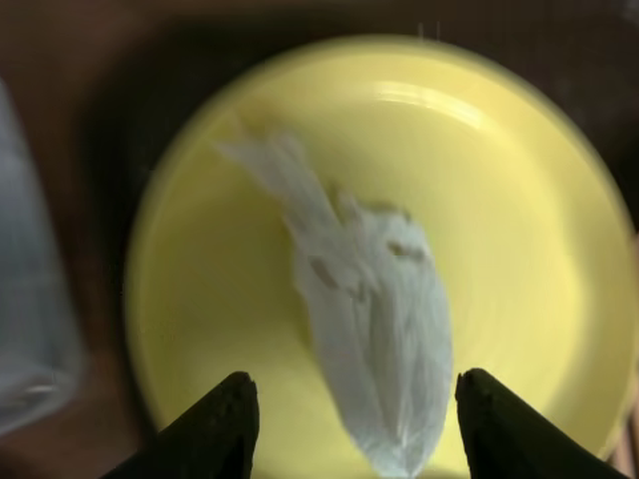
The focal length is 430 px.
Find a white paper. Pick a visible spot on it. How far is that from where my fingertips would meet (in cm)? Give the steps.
Where the fingertips would meet: at (349, 393), depth ≈ 9.5 cm
White paper: at (366, 278), depth ≈ 14.6 cm
Forward = object depth - fingertip depth = 14.6 - 9.5 = 5.1 cm
Right of the fingertips ≈ 0.5 cm
Down from the fingertips ≈ -2.1 cm
Total distance = √(forward² + right² + down²) = √(5.1² + 0.5² + (-2.1)²) = 5.5 cm
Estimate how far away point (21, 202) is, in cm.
14.8
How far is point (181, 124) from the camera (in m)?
0.166
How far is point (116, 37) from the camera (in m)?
0.164
